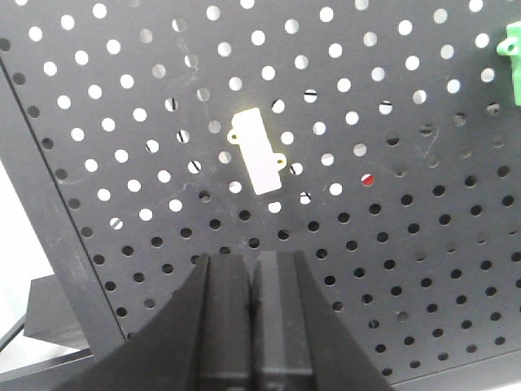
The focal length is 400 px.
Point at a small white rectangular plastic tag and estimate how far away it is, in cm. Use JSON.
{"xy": [258, 153], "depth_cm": 17.8}
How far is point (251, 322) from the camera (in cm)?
8.8
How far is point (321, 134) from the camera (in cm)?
18.8
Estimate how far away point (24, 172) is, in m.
0.19
